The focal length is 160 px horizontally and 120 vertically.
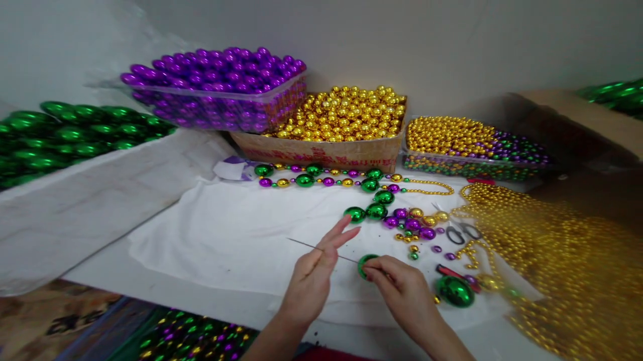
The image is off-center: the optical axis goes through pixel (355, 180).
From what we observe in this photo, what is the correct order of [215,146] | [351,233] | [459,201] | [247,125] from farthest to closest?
[215,146] → [459,201] → [247,125] → [351,233]

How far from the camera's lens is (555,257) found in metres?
0.311

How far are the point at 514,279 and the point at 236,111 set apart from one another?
2.413 feet

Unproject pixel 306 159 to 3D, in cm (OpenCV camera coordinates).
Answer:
(-16.2, -9.4, 53.4)

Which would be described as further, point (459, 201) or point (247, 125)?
point (459, 201)

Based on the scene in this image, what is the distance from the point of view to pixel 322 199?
0.482 m

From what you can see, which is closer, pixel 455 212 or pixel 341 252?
pixel 341 252

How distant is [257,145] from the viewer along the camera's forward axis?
0.502 meters

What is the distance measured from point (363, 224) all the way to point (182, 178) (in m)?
0.549

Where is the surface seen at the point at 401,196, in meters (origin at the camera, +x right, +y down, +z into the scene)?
(0.139, 0.065, 0.487)

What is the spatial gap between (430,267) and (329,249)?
282 millimetres

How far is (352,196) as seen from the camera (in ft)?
1.607

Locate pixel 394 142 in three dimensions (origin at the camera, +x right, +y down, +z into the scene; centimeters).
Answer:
(10.1, -13.3, 42.0)

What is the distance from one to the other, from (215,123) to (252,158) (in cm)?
21.2

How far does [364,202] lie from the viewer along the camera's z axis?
46.8cm

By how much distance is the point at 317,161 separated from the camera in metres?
0.540

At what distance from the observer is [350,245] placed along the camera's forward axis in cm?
37.8

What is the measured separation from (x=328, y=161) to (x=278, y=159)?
0.187 metres

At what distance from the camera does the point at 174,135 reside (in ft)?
1.419

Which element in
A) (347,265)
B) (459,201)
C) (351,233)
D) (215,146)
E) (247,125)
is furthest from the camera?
(215,146)

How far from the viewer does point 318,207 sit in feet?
1.488

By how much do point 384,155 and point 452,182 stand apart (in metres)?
0.266

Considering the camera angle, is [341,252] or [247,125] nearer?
[341,252]
